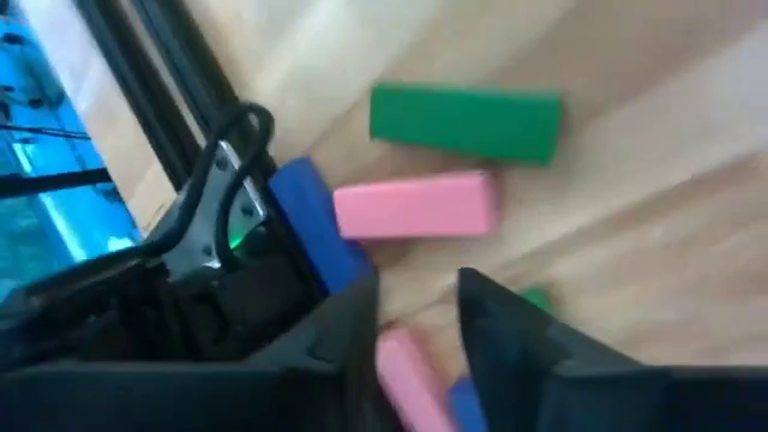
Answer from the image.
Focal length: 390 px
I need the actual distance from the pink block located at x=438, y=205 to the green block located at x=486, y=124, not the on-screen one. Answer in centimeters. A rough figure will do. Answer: 4
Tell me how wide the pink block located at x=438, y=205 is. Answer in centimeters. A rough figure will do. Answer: 3
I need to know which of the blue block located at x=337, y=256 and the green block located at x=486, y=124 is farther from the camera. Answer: blue block
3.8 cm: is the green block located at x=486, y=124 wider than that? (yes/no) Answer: No.
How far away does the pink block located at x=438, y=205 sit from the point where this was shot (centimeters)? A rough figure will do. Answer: 17
